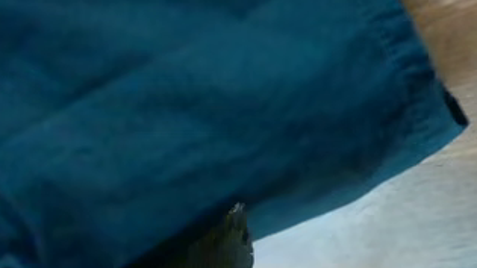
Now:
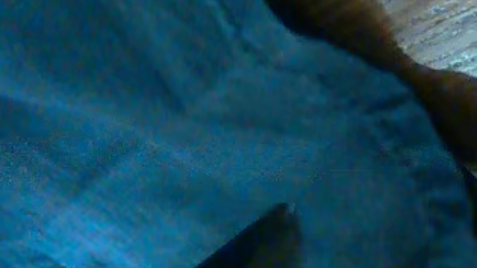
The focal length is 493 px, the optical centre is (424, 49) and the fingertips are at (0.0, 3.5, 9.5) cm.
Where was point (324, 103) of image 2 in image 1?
[344, 14]
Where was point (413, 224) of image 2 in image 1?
[393, 92]
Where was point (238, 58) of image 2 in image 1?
out of view
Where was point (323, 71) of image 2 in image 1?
out of view
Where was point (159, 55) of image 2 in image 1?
out of view
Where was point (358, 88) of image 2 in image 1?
[372, 3]
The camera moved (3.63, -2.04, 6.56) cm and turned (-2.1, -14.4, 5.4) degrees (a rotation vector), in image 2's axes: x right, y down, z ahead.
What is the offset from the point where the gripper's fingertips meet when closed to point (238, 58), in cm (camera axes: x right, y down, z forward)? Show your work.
Same point in image 1: out of view, so can't triangulate
Depth ≈ 9.2 cm
Right of the camera = (x - centre x) · depth / focal length = (238 - 424) · 9.2 / 493 = -3.5 cm
Down from the camera = (y - centre y) · depth / focal length = (58 - 49) · 9.2 / 493 = 0.2 cm
Offset = (right, down, depth) - fingertips = (-3.5, 0.2, 9.2) - (0.0, 3.5, 9.5) = (-3.5, -3.3, -0.3) cm
Between the fingers? no
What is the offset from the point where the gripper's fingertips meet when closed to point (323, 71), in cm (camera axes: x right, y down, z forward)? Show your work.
Same point in image 1: out of view, so can't triangulate
Depth ≈ 8.8 cm
Right of the camera = (x - centre x) · depth / focal length = (323 - 424) · 8.8 / 493 = -1.8 cm
Down from the camera = (y - centre y) · depth / focal length = (71 - 49) · 8.8 / 493 = 0.4 cm
Offset = (right, down, depth) - fingertips = (-1.8, 0.4, 8.8) - (0.0, 3.5, 9.5) = (-1.8, -3.1, -0.7) cm
Between the fingers? no
